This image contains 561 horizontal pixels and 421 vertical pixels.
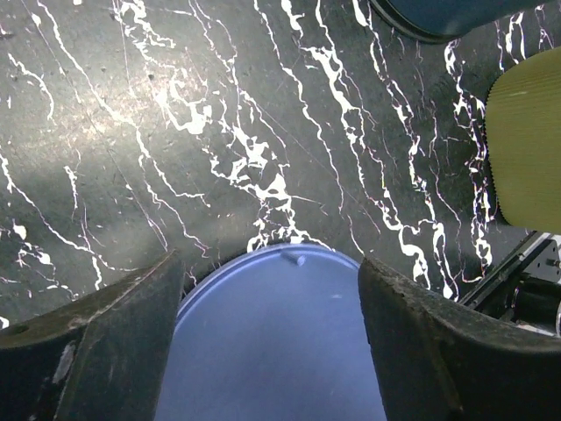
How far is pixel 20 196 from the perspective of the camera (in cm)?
22.7

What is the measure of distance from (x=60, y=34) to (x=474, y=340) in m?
0.27

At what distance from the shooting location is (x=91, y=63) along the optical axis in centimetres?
23.9

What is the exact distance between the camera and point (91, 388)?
7.7 centimetres

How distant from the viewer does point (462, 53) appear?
0.41 metres

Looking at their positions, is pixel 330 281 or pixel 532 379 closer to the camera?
pixel 532 379

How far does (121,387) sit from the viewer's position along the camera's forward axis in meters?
0.09

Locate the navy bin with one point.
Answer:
(453, 10)

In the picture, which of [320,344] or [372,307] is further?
[320,344]

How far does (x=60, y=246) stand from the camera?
9.48 inches

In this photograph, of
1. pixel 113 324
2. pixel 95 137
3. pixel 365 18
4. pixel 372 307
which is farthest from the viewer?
pixel 365 18

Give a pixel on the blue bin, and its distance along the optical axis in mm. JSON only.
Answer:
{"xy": [277, 352], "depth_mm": 330}

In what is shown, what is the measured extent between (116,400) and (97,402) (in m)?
0.01

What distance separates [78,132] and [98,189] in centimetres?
3.8

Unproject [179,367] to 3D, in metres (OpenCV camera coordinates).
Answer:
(-0.075, 0.116, 0.277)

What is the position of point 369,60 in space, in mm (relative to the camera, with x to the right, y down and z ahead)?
(81, -137, 348)

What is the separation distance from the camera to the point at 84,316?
0.08 meters

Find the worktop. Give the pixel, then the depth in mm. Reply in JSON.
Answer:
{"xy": [85, 132], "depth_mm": 241}

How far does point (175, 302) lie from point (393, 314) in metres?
0.08

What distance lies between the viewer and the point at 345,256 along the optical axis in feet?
1.16
